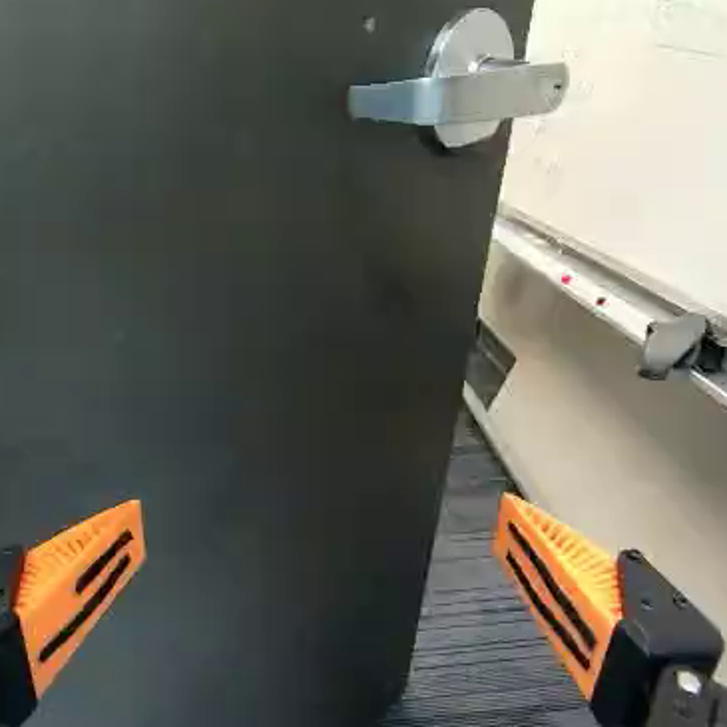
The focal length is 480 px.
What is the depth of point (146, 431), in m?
0.317
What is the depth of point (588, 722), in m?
0.887
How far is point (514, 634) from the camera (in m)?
1.030
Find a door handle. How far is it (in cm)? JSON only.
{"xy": [475, 86], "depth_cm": 27.3}
